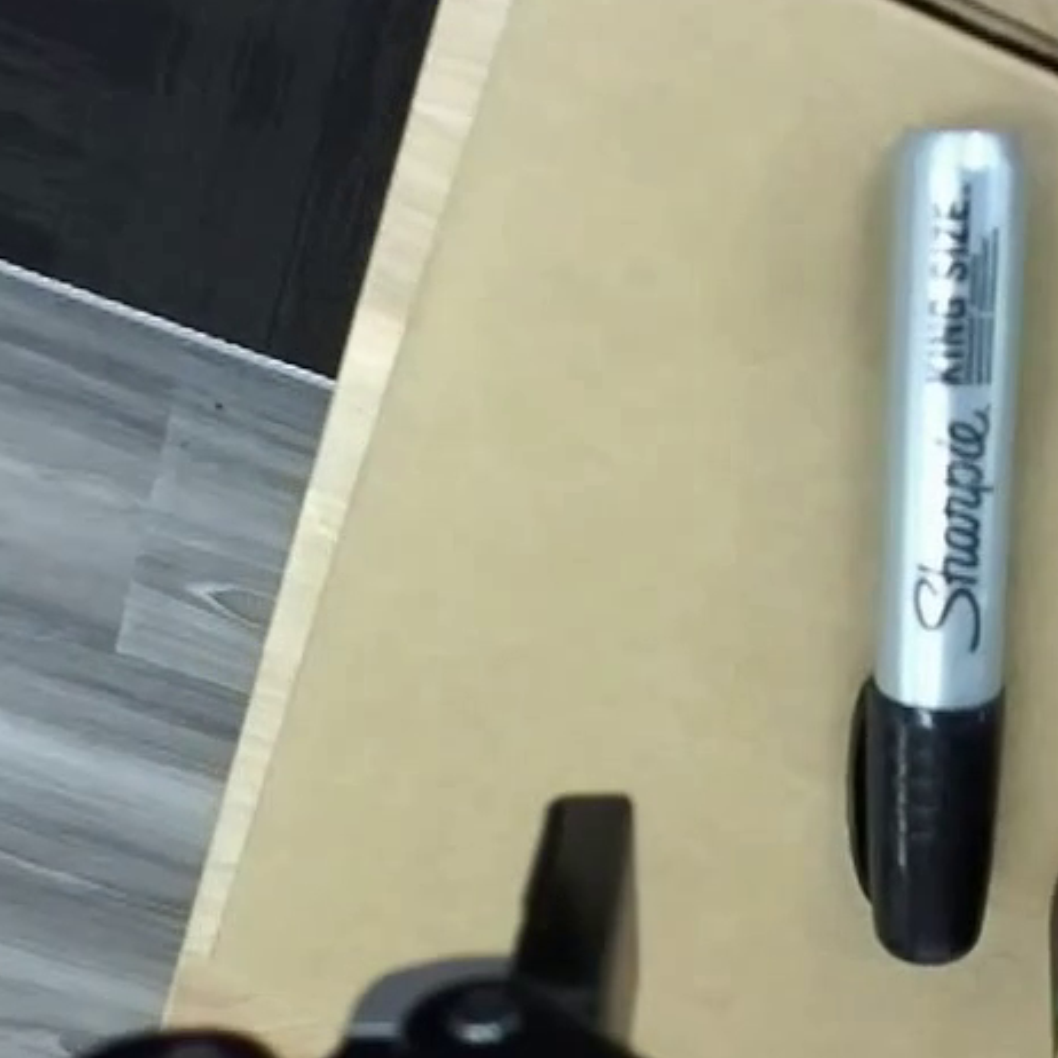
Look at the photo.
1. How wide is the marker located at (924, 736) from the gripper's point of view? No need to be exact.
The estimated width of the marker located at (924, 736) is 20 mm.
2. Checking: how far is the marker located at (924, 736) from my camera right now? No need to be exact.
Seen from the camera, the marker located at (924, 736) lies at a depth of 277 mm.
